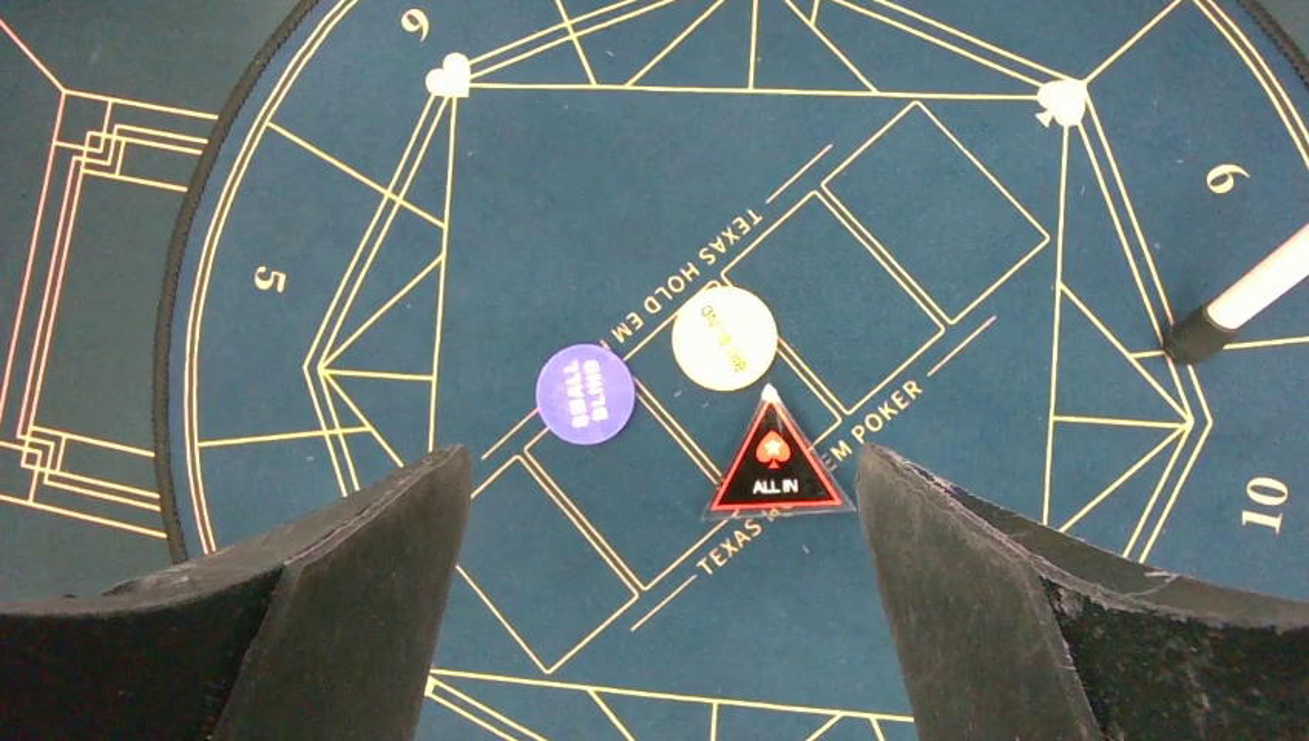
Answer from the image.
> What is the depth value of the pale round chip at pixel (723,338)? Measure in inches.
Around 12.3 in
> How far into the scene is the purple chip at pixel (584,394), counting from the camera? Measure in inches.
Around 12.6 in
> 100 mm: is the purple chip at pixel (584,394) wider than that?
No
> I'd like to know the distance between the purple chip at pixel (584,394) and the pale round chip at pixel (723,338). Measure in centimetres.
Around 7.1 cm
